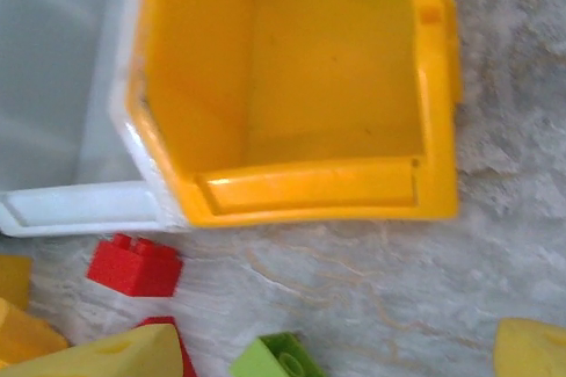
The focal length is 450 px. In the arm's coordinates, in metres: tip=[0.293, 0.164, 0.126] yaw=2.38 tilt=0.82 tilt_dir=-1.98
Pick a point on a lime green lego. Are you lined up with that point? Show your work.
Lime green lego: pixel (275, 374)
Where the gripper would land, going straight down: (428, 330)
Gap right in the image: about -0.056 m
Gap up in the image: about -0.015 m
Image right, in the arm's axes = (cos(yaw), sin(yaw)) = (cos(2.38), sin(2.38)) = (-0.724, 0.690)
Image up, in the arm's axes = (-sin(yaw), cos(yaw)) = (-0.690, -0.724)
Move = gap right * image right + gap up * image up = -0.056 * (-0.724, 0.690) + (-0.015) * (-0.690, -0.724) = (0.051, -0.028) m
New position = tip + move = (0.293, 0.164) + (0.051, -0.028) = (0.344, 0.136) m
Distance to move = sqrt(0.051^2 + (-0.028)^2) = 0.058 m
Lined up (within 0.02 m)? 0.058 >= 0.02, so no
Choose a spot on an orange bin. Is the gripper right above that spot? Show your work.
Orange bin: pixel (292, 96)
Where the gripper would land, going straight down: (428, 330)
Gap right in the image: about -0.061 m
Gap up in the image: about 0.119 m
Image right, in the arm's axes = (cos(yaw), sin(yaw)) = (cos(2.38), sin(2.38)) = (-0.724, 0.690)
Image up, in the arm's axes = (-sin(yaw), cos(yaw)) = (-0.690, -0.724)
Move = gap right * image right + gap up * image up = -0.061 * (-0.724, 0.690) + 0.119 * (-0.690, -0.724) = (-0.038, -0.128) m
New position = tip + move = (0.293, 0.164) + (-0.038, -0.128) = (0.255, 0.036) m
Distance to move = sqrt((-0.038)^2 + (-0.128)^2) = 0.134 m
Lined up (within 0.02 m)? 0.134 >= 0.02, so no
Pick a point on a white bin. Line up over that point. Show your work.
White bin: pixel (48, 168)
Where the gripper would land, going straight down: (428, 330)
Gap right in the image: about -0.209 m
Gap up in the image: about 0.092 m
Image right, in the arm's axes = (cos(yaw), sin(yaw)) = (cos(2.38), sin(2.38)) = (-0.724, 0.690)
Image up, in the arm's axes = (-sin(yaw), cos(yaw)) = (-0.690, -0.724)
Move = gap right * image right + gap up * image up = -0.209 * (-0.724, 0.690) + 0.092 * (-0.690, -0.724) = (0.088, -0.211) m
New position = tip + move = (0.293, 0.164) + (0.088, -0.211) = (0.381, -0.047) m
Distance to move = sqrt(0.088^2 + (-0.211)^2) = 0.229 m
Lined up already (within 0.02 m)? 0.229 >= 0.02, so no
